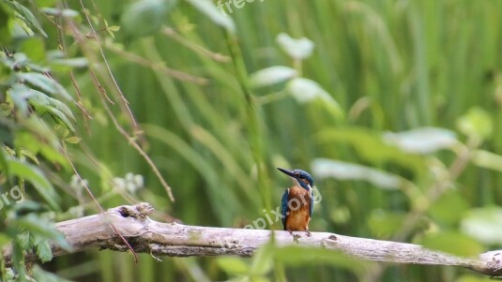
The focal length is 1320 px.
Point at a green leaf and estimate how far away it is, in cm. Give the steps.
Position in the image: (358, 174)
Endpoints: (311, 164), (414, 185)
Size in pixels = sqrt((414 - 311)^2 + (185 - 164)^2) = 105 px
True size ≈ 9.5 cm
Distance from the camera = focal length * true size / size in pixels = 1320 * 9.5 / 105 = 119.4 cm
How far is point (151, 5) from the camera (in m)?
1.329
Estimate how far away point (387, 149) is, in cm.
113.7
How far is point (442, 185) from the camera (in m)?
1.183
